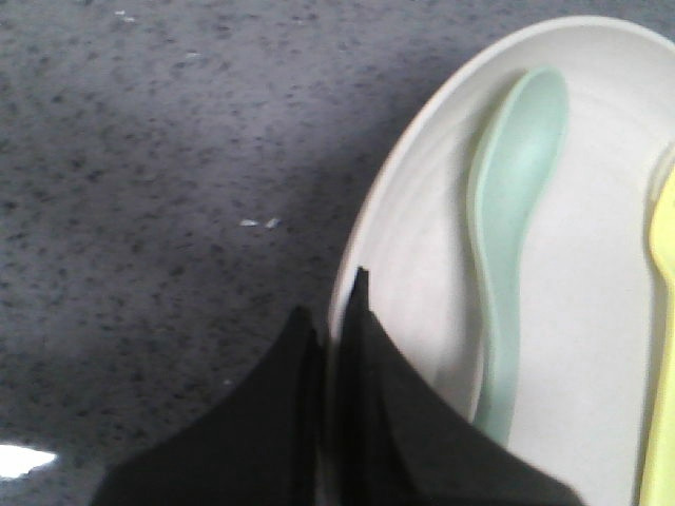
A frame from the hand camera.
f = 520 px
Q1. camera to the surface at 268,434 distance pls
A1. about 6.7 centimeters

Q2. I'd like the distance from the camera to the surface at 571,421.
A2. about 18.4 centimeters

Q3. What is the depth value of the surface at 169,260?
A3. about 16.8 centimeters

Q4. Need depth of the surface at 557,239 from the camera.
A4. about 18.8 centimeters

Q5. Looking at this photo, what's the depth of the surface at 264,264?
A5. about 17.9 centimeters

